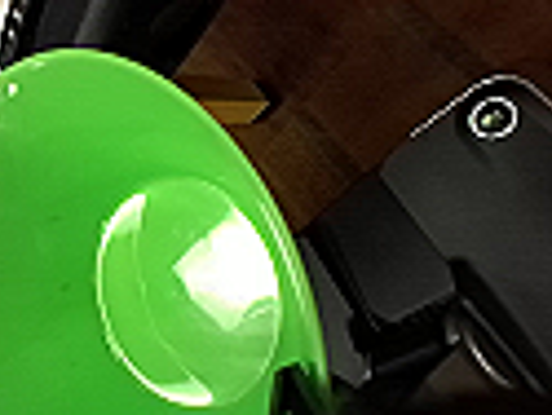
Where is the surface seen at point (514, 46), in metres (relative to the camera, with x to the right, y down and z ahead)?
(0.432, -0.295, 0.768)

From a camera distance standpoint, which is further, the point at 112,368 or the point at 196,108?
the point at 112,368

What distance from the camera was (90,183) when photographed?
179mm

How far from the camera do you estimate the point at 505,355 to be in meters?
0.553

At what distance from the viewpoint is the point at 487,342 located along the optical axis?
1.795 feet

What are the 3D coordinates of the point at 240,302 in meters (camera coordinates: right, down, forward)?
(-0.015, 0.041, 0.172)

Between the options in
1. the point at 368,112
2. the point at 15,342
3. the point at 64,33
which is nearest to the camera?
the point at 15,342

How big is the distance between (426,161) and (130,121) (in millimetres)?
537

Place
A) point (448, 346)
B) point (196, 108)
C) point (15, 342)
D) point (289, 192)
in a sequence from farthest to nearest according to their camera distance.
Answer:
point (289, 192)
point (448, 346)
point (15, 342)
point (196, 108)

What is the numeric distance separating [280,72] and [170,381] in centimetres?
97.2

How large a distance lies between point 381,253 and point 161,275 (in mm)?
571

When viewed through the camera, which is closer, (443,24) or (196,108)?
(196,108)

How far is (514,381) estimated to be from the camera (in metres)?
0.535

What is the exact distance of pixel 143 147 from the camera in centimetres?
16.6

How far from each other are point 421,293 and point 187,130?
61.5 cm

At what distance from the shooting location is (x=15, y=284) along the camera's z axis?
0.571 ft

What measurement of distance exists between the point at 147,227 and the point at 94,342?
61mm

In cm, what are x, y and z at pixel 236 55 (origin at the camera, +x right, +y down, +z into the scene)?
(-11.2, -42.9, 111.6)

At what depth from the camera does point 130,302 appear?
0.191m

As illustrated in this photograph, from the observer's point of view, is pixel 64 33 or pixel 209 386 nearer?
pixel 209 386

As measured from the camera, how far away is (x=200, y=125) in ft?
0.430

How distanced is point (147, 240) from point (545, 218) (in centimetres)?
52.8

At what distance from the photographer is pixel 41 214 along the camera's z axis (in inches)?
6.93
